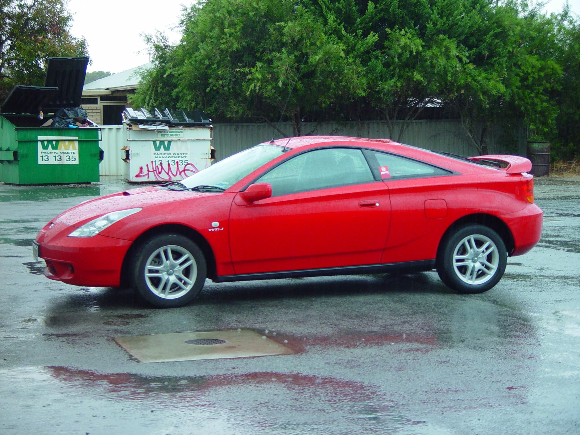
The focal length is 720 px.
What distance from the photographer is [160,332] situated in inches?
213

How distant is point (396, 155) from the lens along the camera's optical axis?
269 inches

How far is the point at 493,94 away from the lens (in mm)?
25547

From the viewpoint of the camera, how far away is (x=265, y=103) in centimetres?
2633

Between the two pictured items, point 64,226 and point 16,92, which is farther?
point 16,92

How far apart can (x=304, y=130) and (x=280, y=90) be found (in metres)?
4.17

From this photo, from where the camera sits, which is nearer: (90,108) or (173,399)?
(173,399)

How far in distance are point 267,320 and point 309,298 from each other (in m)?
0.96

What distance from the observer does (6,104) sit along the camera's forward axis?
20453 millimetres

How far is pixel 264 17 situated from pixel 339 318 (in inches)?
789

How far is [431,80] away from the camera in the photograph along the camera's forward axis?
24938 millimetres

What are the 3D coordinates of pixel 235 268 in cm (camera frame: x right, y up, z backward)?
(-47, -44, -629)

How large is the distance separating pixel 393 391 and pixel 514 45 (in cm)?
2462

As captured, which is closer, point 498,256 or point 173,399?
point 173,399

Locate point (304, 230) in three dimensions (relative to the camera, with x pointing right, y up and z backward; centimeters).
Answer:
(13, -12, -636)

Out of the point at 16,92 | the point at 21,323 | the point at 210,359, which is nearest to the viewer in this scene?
the point at 210,359

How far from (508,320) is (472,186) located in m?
1.49

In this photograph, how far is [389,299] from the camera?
6.69 m

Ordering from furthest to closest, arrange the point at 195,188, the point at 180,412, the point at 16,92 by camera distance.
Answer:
the point at 16,92
the point at 195,188
the point at 180,412

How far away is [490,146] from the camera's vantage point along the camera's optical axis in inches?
1186

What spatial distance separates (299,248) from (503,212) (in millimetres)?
2031

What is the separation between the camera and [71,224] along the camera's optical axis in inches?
243

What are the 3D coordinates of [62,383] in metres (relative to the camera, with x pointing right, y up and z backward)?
(-1.34, -0.97, -4.23)
